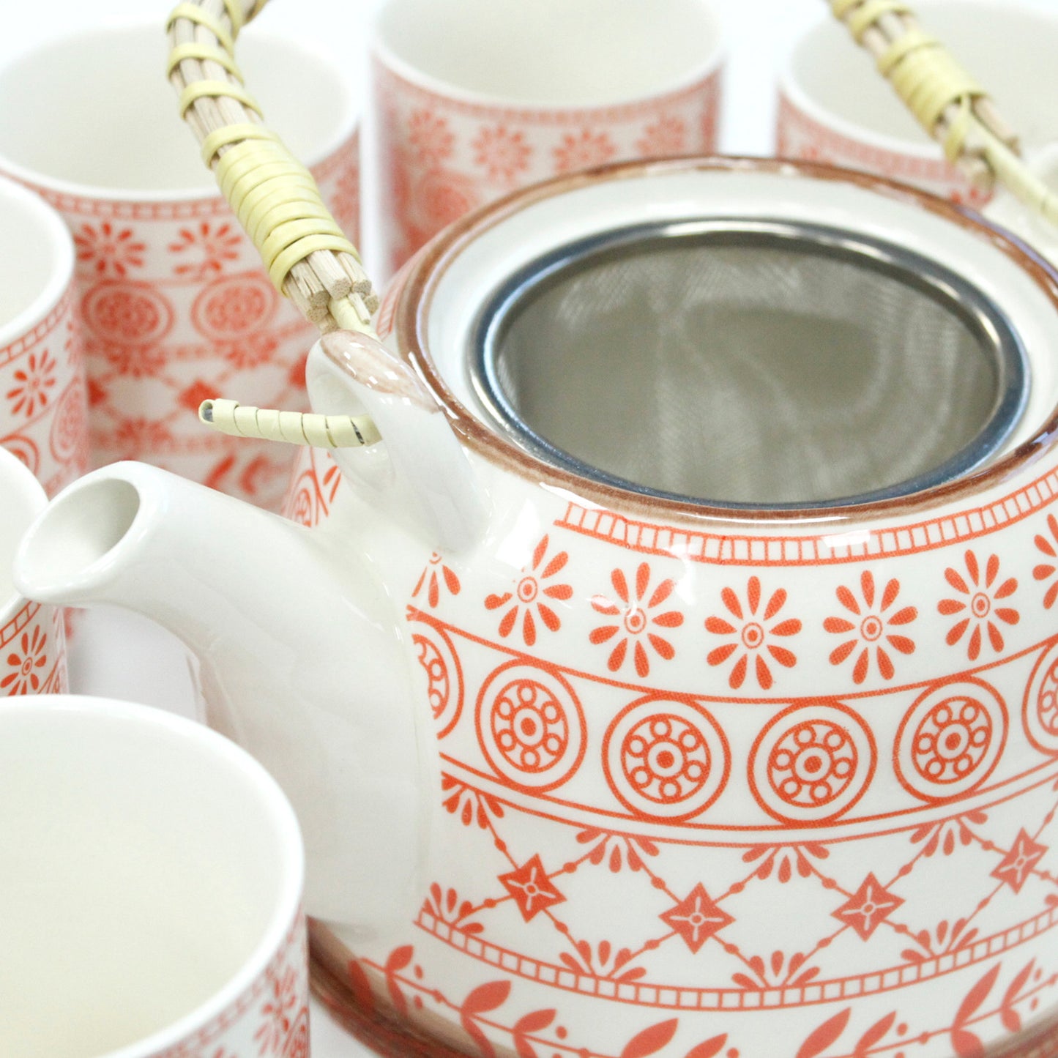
What's the camera's distance to pixel [203, 247]?
(a) 64 in (b) 15 in (c) 8 in (d) 32 in

b

What is the direct line distance between the teapot spout located at [268, 662] and the metal mesh strainer located at [750, 363]?
(a) 4 in (b) 3 in

a

What's farther from the viewpoint: pixel [833, 783] or the metal mesh strainer?
(a) pixel [833, 783] (b) the metal mesh strainer

b

What's the depth of the teapot spout in this frame?
(a) 12 in (b) 8 in (c) 24 in (d) 17 in

a

what is distance of pixel [99, 815] to the camera
(a) 12 in (b) 20 in (c) 34 in (d) 7 in

a

Need depth of pixel [723, 361] from the camera.
(a) 15 in (b) 33 in (c) 70 in

a

Based on this photo, what's the distance between pixel [99, 815] and pixel [833, 783]?
(a) 5 in (b) 3 in

b

